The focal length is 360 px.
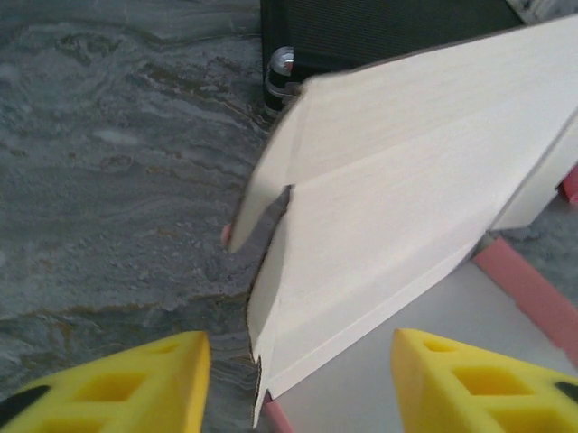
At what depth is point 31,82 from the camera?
0.282m

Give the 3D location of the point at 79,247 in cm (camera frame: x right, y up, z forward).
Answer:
(-13.2, -1.9, 21.7)

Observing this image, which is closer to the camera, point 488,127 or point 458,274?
point 488,127

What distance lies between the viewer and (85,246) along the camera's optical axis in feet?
0.716

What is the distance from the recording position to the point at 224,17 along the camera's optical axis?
39.3 centimetres

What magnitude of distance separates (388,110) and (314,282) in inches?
2.51

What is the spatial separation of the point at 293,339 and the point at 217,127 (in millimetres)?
207

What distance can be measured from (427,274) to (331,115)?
0.597 feet

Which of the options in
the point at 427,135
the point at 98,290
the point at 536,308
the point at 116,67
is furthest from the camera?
the point at 116,67

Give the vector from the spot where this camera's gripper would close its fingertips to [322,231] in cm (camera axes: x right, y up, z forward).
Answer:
(0.7, 3.1, 0.6)

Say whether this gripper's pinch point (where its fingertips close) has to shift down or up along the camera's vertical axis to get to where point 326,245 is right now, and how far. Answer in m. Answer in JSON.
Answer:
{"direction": "up", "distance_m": 0.026}

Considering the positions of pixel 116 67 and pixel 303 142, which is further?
pixel 116 67

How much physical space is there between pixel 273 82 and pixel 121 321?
201 mm

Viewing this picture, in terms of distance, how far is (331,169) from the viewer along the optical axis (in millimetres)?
81

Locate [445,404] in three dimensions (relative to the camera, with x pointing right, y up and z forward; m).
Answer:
(0.027, -0.034, 0.063)

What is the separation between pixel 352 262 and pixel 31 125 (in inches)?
10.46

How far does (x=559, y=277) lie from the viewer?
285 mm

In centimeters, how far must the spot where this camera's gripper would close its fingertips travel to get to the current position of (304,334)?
6.1

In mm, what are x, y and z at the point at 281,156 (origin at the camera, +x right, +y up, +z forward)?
(-2, 11, 66)

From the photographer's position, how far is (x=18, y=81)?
0.919 ft

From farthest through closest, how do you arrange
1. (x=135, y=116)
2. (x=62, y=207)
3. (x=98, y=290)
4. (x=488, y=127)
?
(x=135, y=116) > (x=62, y=207) > (x=98, y=290) > (x=488, y=127)

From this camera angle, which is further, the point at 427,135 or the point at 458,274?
the point at 458,274

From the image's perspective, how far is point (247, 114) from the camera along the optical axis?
1.030 ft

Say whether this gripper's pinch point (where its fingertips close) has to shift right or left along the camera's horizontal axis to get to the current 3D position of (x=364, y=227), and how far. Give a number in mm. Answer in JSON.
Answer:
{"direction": "right", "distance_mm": 22}

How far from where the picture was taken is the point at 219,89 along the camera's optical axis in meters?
0.324

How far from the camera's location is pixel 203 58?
0.345 metres

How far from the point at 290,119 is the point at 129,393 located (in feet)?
0.194
